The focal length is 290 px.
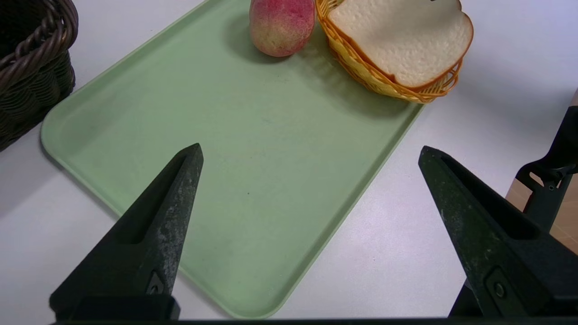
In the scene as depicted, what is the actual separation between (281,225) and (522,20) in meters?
0.49

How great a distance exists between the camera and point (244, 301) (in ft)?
0.82

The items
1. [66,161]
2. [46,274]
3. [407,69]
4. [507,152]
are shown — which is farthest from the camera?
[507,152]

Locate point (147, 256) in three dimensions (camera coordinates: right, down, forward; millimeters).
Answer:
(-35, 23, 71)

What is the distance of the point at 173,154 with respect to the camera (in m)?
0.28

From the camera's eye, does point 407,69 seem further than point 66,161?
Yes

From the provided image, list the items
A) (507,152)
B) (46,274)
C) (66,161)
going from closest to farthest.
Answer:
(46,274) → (66,161) → (507,152)

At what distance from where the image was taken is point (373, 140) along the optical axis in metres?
0.33

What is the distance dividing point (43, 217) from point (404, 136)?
0.36 metres

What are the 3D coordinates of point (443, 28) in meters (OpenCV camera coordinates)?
(0.157, -0.138, 0.293)

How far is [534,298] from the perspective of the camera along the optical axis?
6.6cm

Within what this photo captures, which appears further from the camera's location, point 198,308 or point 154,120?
point 154,120

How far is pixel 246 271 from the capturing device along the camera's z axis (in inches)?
10.20

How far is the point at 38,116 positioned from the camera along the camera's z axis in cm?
25.5

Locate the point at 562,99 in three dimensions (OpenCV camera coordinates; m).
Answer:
(0.386, -0.091, 0.406)

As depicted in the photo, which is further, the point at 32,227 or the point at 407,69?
the point at 407,69

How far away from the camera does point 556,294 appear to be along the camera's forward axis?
0.06 m

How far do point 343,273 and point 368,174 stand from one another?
0.10m

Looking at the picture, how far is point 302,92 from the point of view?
1.071ft

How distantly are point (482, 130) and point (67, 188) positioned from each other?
0.46 meters

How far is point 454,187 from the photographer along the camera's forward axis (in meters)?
0.10

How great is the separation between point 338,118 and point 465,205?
24.2 centimetres

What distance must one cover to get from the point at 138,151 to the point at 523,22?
566 millimetres
